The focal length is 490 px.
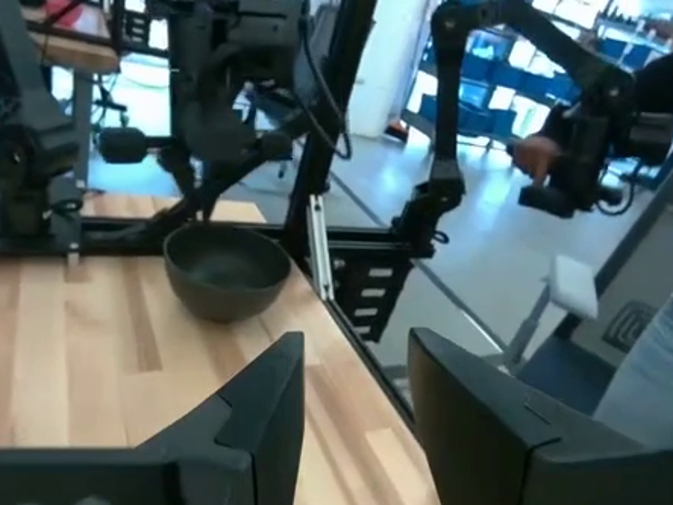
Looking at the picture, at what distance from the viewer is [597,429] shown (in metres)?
0.064

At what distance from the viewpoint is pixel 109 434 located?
1.320 ft

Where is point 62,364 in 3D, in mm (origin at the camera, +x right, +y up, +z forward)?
(-262, -107, 450)

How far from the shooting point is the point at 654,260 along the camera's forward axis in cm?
125.7

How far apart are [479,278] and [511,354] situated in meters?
1.583

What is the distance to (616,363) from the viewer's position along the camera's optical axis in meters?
1.325

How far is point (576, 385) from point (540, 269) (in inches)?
92.40

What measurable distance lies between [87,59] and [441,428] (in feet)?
6.355

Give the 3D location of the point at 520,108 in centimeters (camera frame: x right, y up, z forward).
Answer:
(196.8, 154.4, 541.9)

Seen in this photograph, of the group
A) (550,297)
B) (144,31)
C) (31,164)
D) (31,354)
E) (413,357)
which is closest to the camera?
(413,357)

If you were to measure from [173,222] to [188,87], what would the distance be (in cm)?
24.8

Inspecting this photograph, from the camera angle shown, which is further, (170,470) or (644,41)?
(644,41)

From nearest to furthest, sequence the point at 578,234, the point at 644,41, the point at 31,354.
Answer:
the point at 31,354 < the point at 578,234 < the point at 644,41

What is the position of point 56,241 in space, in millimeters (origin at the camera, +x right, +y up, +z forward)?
(-341, 13, 578)

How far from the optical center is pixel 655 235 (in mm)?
1252

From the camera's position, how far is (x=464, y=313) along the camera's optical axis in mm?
2609

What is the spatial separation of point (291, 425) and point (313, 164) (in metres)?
0.636

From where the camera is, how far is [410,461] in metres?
0.476

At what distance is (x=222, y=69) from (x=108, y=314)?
0.958 ft

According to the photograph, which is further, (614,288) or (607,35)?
(607,35)

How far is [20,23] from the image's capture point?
0.496 meters

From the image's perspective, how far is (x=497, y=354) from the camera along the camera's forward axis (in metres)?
2.347

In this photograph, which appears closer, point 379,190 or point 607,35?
point 379,190
